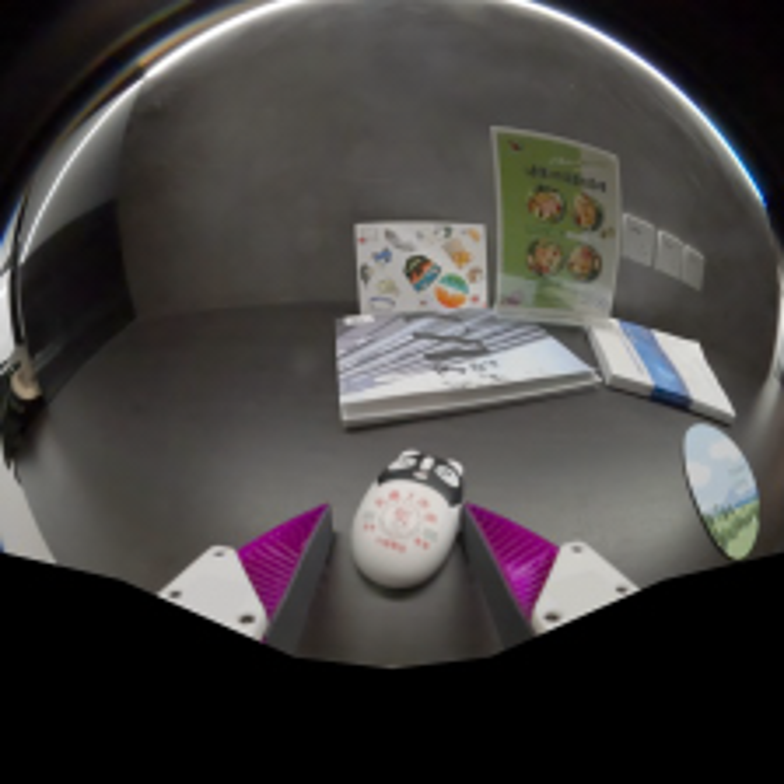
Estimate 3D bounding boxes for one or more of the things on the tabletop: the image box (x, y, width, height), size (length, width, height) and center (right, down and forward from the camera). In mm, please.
white panda computer mouse: [350, 448, 116, 140]; [95, 59, 36]; [12, 80, 181] mm

